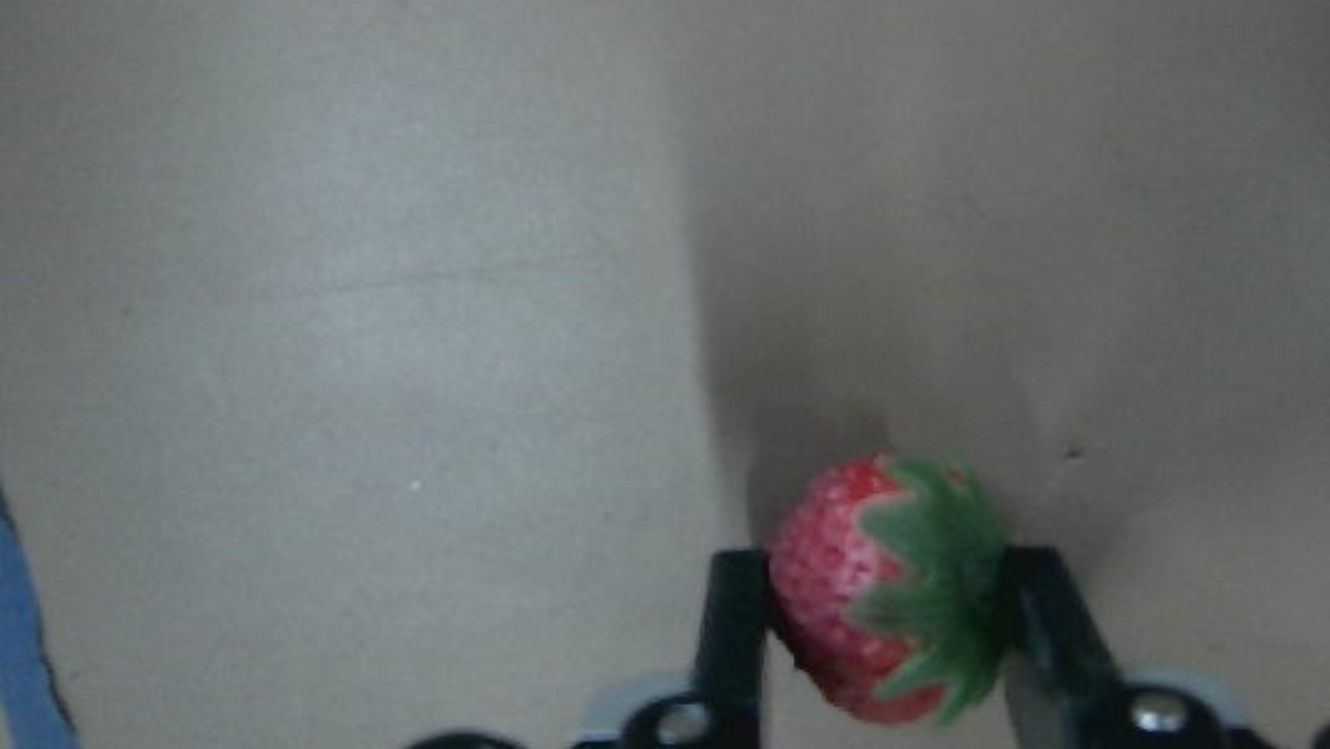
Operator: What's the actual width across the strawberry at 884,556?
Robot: 0.028 m
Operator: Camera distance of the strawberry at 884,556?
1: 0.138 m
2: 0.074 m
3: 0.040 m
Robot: 1
